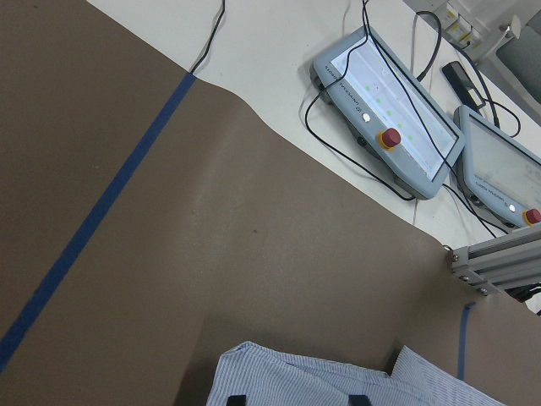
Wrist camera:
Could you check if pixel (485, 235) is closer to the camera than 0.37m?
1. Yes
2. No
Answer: 2
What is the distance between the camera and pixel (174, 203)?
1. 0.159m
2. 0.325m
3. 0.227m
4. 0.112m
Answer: 2
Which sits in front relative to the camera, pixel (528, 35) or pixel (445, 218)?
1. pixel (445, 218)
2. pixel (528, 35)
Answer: 1
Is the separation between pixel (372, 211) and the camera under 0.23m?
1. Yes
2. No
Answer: 2
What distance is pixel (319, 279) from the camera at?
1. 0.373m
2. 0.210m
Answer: 1
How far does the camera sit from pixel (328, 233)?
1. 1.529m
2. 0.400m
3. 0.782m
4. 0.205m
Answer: 2
